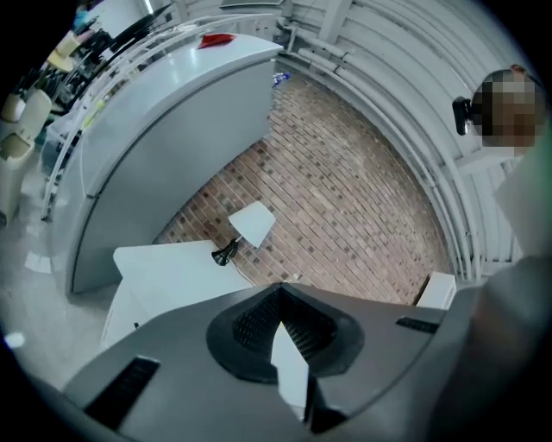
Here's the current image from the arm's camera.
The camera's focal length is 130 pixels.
the desk near (164, 268) depth (inches) ... 11.5
the point at (291, 198) depth (inches) ... 32.7
the point at (342, 165) depth (inches) ... 35.1
the point at (172, 181) depth (inches) ... 19.9
the point at (360, 124) depth (inches) ... 38.2
